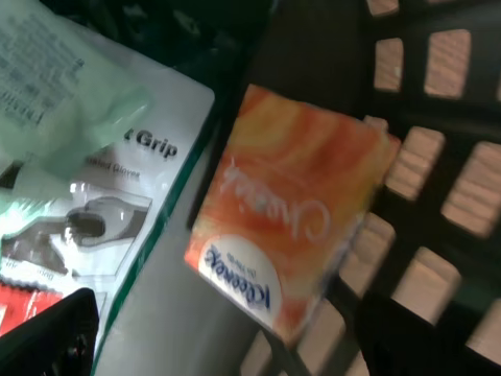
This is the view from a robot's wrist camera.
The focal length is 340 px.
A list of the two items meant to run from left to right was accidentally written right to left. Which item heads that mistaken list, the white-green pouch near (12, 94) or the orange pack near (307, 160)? the orange pack
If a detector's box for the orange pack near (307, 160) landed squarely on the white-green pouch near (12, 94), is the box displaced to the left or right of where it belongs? left
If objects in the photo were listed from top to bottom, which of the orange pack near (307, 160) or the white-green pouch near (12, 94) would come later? the orange pack
